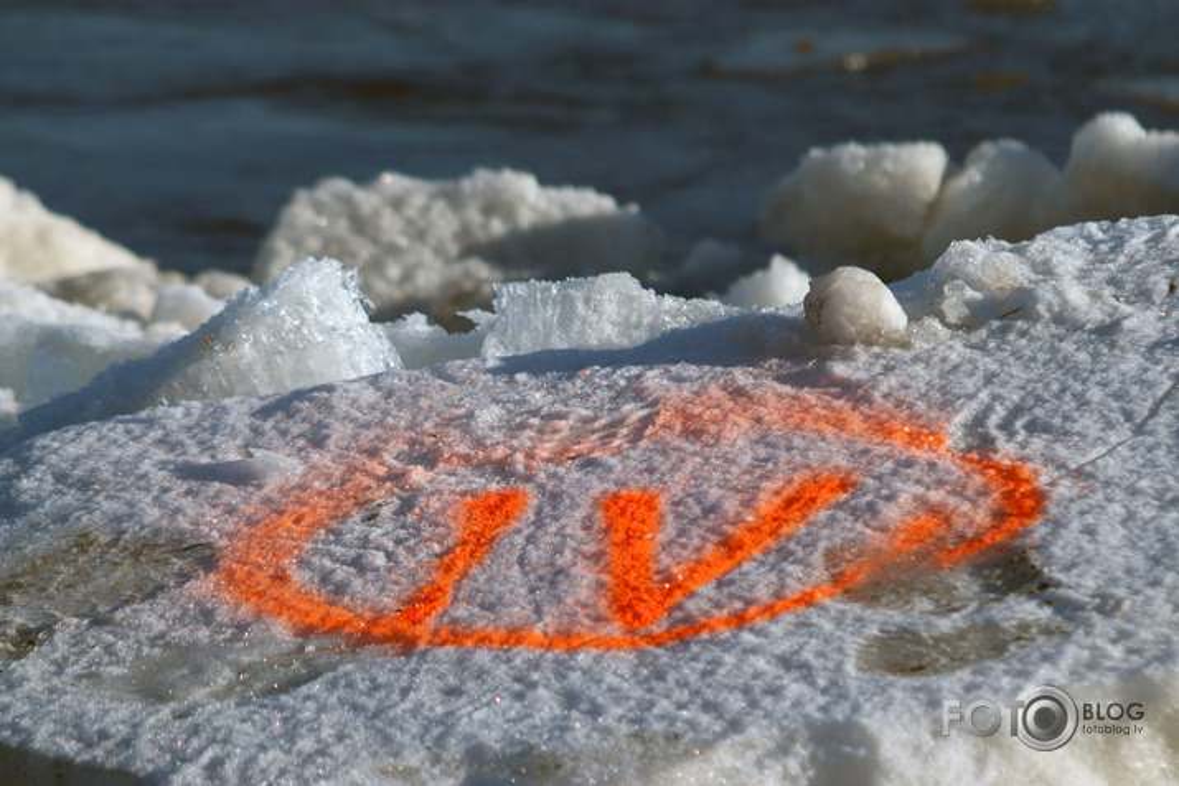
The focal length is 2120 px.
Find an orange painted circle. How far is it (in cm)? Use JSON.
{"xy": [630, 529], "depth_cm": 156.5}
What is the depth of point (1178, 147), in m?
2.365
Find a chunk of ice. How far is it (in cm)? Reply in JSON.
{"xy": [455, 236], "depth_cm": 276.6}
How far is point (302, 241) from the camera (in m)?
2.808
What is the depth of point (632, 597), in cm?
149.9
